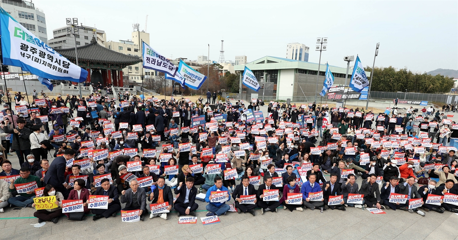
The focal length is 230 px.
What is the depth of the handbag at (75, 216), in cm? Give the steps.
Edge pixels: (68, 216), (84, 216)
Actual span ≈ 38.3 cm
Span in pixels = 84 - 68 = 16 px
Depth = focal length × actual span / span in pixels = 230 × 38.3 / 16 = 550.6 cm
